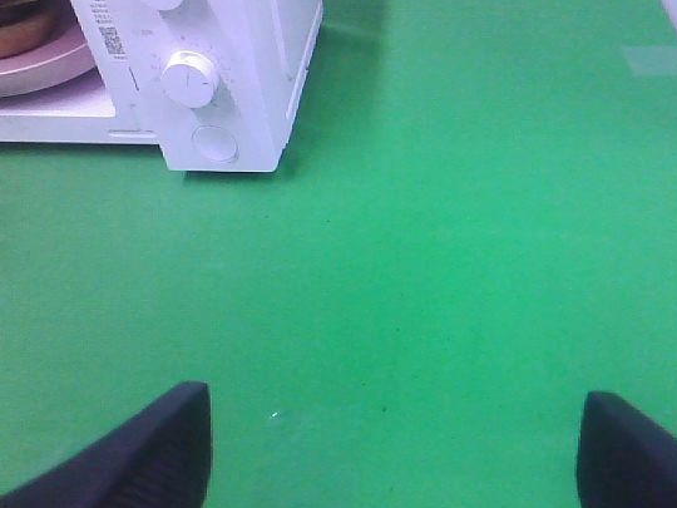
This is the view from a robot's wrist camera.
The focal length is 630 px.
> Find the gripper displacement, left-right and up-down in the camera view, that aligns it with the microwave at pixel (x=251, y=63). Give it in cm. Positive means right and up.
[-9.9, +4.8]
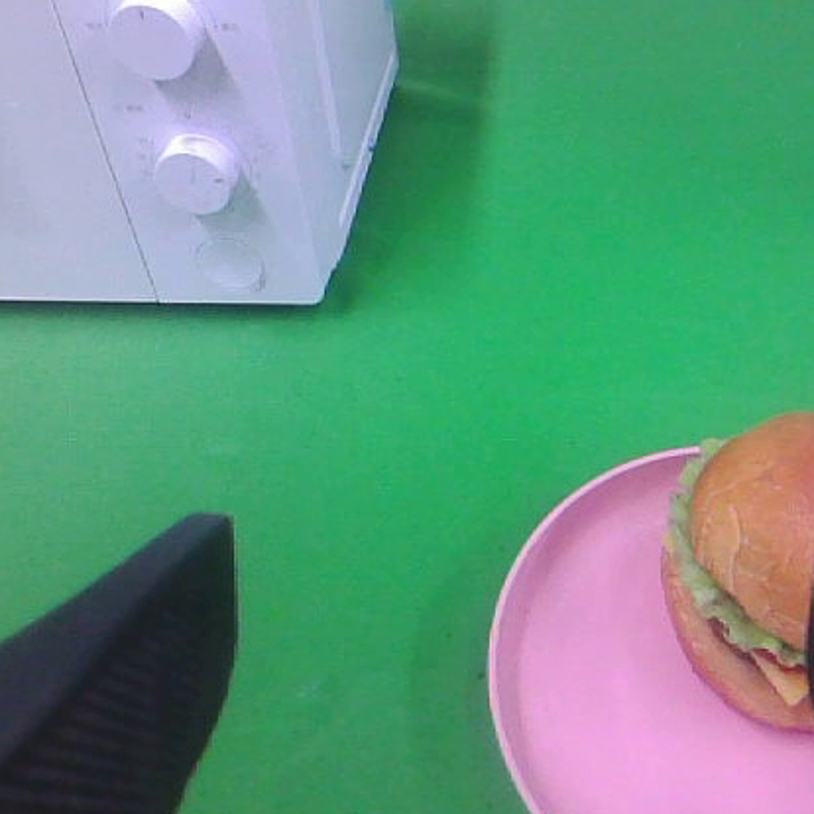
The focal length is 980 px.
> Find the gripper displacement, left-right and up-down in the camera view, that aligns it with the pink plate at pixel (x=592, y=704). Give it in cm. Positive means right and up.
[+2.7, -20.2]
